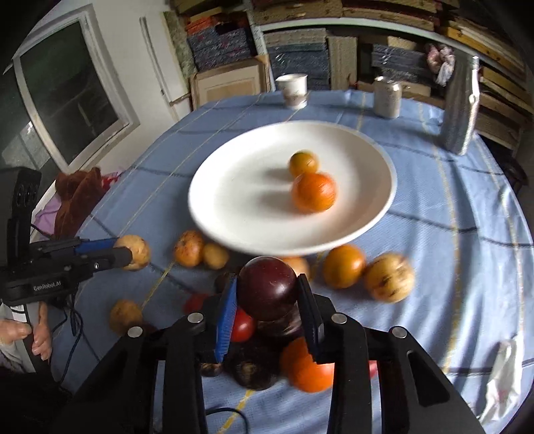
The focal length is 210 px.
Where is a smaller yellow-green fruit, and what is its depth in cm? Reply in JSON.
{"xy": [303, 163], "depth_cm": 23.4}
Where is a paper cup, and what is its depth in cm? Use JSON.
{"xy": [294, 90], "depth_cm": 40.7}
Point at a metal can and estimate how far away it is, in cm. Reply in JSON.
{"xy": [387, 97], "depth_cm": 31.5}
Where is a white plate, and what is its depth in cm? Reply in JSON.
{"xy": [234, 200], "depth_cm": 25.8}
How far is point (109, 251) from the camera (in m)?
0.14
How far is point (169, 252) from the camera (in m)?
0.24
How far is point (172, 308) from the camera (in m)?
0.19
